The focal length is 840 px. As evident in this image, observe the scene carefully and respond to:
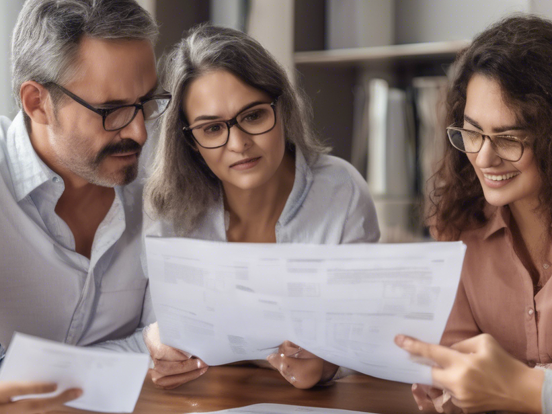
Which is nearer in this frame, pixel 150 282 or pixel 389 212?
pixel 150 282

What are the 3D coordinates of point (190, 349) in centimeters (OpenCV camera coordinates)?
(-13, 21, 125)

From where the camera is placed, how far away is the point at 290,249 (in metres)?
1.04

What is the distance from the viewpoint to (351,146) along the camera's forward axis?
9.86 ft

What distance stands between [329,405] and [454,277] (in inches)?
13.5

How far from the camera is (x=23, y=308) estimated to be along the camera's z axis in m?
1.68

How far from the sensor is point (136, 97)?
1645 mm

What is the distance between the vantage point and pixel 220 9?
9.87 feet

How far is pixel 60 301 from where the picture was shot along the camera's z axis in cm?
169

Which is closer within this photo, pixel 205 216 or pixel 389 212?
pixel 205 216

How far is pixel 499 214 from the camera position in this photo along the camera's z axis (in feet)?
4.90

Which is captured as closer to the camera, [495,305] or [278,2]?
[495,305]

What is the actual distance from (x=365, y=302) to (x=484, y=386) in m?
0.18

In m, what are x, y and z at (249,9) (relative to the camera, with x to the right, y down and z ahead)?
(-0.09, -0.68, 2.93)

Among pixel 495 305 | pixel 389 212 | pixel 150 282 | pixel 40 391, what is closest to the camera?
pixel 40 391

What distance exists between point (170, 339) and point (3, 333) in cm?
59

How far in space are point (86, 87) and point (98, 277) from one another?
1.28ft

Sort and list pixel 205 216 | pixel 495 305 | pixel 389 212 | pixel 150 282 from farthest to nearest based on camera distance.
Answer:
pixel 389 212 → pixel 205 216 → pixel 495 305 → pixel 150 282

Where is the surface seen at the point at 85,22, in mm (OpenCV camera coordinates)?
(-375, -362, 1643)

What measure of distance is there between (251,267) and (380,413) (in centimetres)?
29

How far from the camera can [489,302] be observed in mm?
1459

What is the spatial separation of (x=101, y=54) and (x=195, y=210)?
359 millimetres

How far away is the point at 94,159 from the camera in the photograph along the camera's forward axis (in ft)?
5.42
